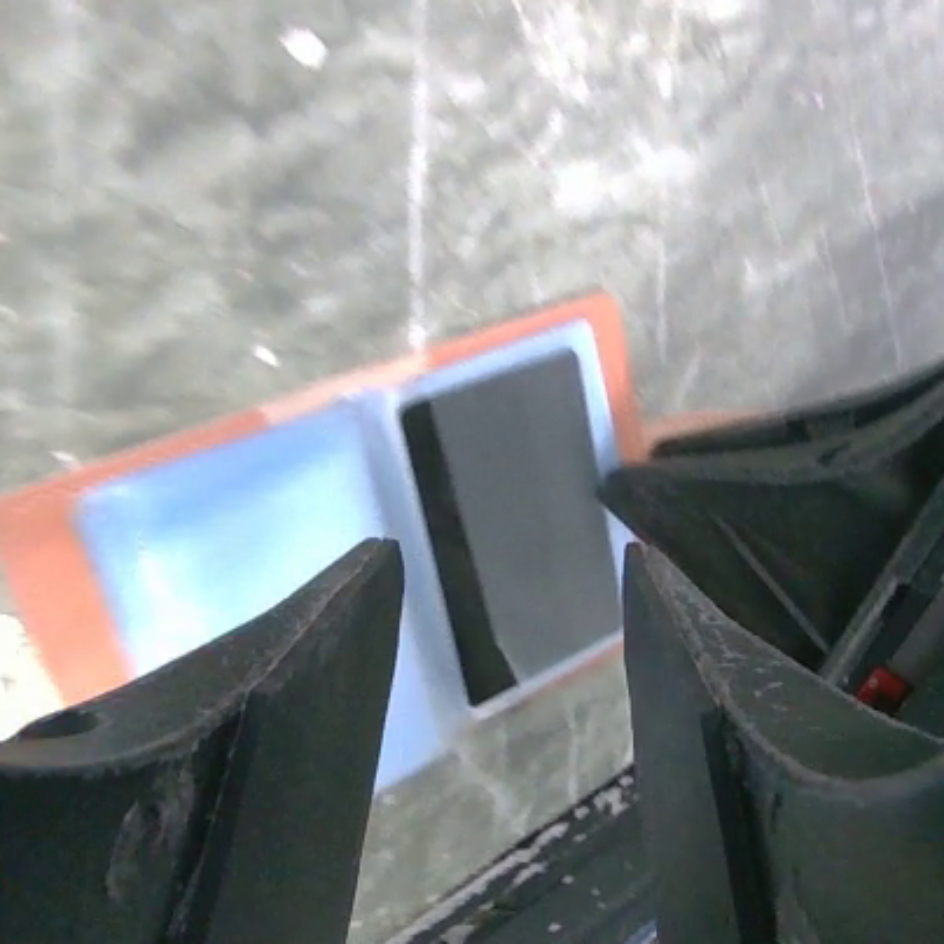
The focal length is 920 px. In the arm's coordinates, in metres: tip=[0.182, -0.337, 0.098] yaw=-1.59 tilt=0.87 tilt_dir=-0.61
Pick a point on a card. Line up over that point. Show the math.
Card: at (517, 501)
Where the gripper would land: (354, 476)
Gap right in the picture ~ 0.046 m
Gap up in the picture ~ -0.012 m
Picture right, in the arm's axes = (cos(yaw), sin(yaw)) = (cos(-1.59), sin(-1.59)) = (-0.019, -1.000)
Picture up, in the arm's axes = (-sin(yaw), cos(yaw)) = (1.000, -0.019)
Move = gap right * picture right + gap up * picture up = 0.046 * (-0.019, -1.000) + (-0.012) * (1.000, -0.019) = (-0.013, -0.046) m
New position = tip + move = (0.182, -0.337) + (-0.013, -0.046) = (0.169, -0.383) m
Length of the move = sqrt((-0.013)**2 + (-0.046)**2) = 0.048 m
Lined up before the move (within 0.02 m)? 0.048 >= 0.02, so no
